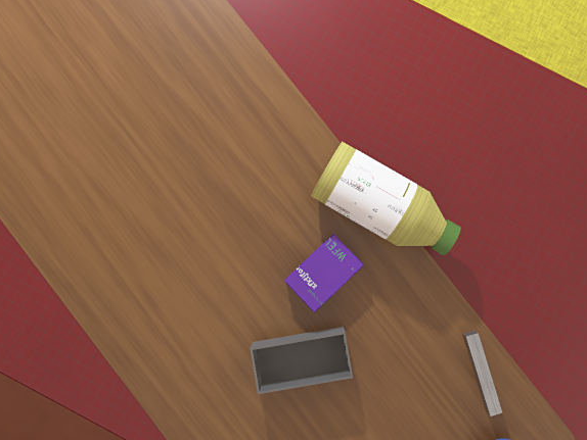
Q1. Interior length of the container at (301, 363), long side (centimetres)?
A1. 8.2cm.

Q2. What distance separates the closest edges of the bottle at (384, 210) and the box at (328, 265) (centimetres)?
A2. 1.9cm.

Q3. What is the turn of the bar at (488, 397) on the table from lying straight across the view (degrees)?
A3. 74 deg.

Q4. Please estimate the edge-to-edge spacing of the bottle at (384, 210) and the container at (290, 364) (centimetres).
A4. 9.0cm.

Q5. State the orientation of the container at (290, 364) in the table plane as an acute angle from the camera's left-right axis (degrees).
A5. 10 deg.

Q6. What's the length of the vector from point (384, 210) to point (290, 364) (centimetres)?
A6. 17.3cm.

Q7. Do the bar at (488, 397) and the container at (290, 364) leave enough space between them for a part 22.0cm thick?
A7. No.

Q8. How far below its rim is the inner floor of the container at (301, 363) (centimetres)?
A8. 2.8cm.

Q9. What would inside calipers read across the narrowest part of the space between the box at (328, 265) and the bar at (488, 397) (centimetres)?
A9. 11.5cm.

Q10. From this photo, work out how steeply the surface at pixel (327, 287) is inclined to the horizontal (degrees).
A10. 0 deg.

